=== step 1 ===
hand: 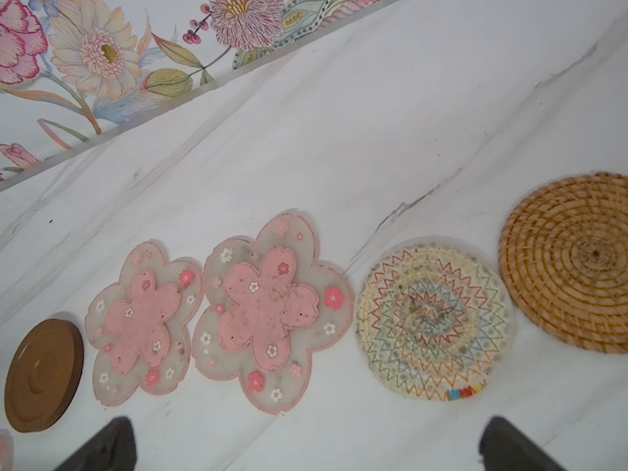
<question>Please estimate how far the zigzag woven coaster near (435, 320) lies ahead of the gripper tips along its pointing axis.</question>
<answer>About 5.1 inches.</answer>
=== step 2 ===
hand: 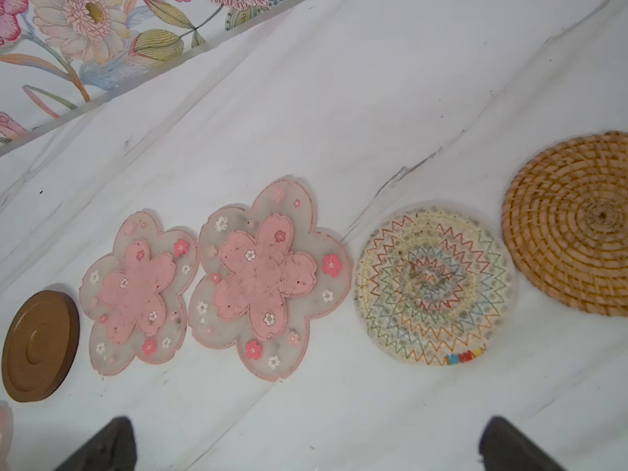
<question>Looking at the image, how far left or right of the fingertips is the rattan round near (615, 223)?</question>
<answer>7.4 inches to the right.</answer>
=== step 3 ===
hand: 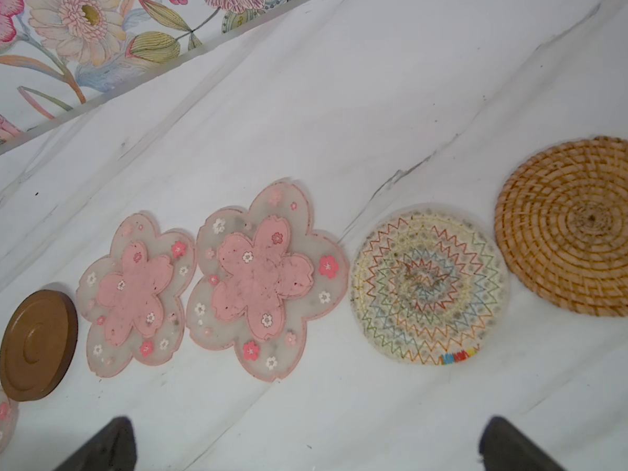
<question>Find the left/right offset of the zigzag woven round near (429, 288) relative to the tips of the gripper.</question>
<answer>Estimate: 3.5 inches to the right.</answer>
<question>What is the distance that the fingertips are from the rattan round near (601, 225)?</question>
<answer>8.9 inches.</answer>
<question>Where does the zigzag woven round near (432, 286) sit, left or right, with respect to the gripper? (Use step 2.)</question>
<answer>Pretty sure it's right.</answer>
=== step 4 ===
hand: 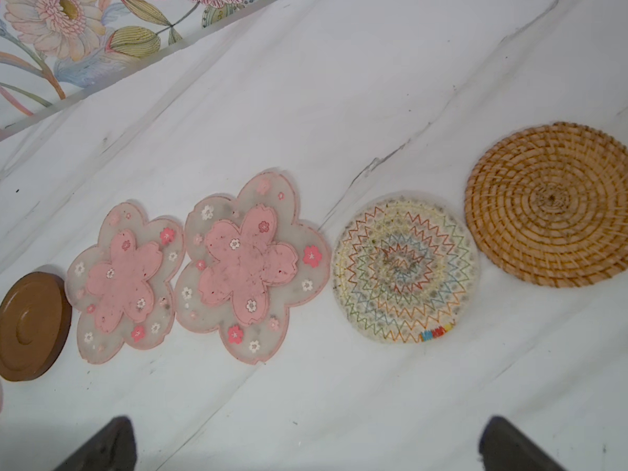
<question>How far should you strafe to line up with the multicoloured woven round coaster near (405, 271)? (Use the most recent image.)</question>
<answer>3.0 inches to the right, approximately.</answer>
